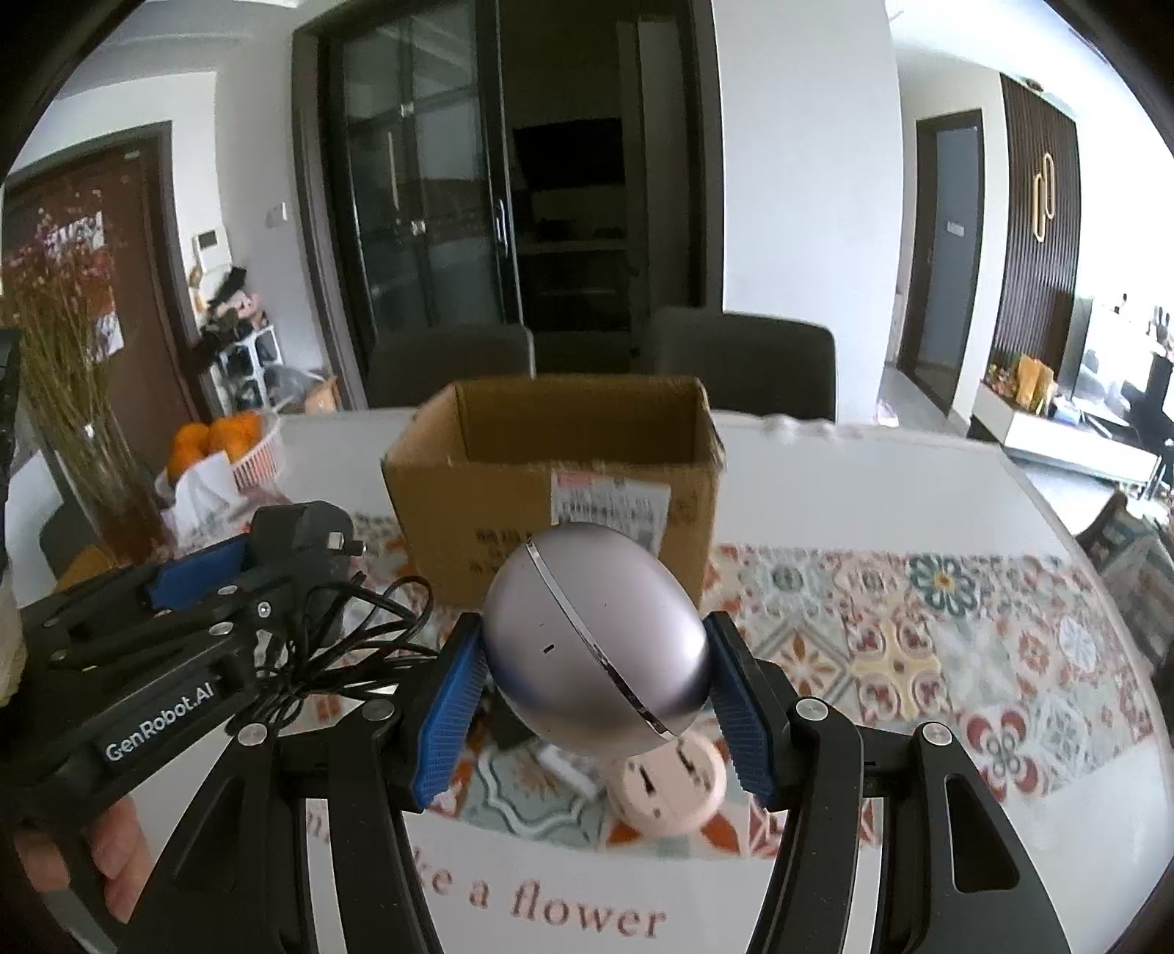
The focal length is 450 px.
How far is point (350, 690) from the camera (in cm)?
14.4
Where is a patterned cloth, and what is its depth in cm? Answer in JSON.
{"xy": [907, 630], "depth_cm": 32.9}
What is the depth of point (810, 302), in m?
1.258
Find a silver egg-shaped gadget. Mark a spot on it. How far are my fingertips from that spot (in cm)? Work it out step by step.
Where the fingertips would meet: at (597, 630), depth ~ 12.9 cm
Silver egg-shaped gadget: at (596, 650), depth ~ 9.5 cm
Forward = object depth - fingertip depth = 9.5 - 12.9 = -3.4 cm
Right of the fingertips ~ 0.0 cm
Down from the fingertips ~ -0.5 cm
Distance = sqrt(forward**2 + right**2 + down**2) = sqrt((-3.4)**2 + 0.0**2 + (-0.5)**2) = 3.4 cm
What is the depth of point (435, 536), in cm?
33.5
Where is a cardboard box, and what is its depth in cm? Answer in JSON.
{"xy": [483, 488], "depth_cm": 29.8}
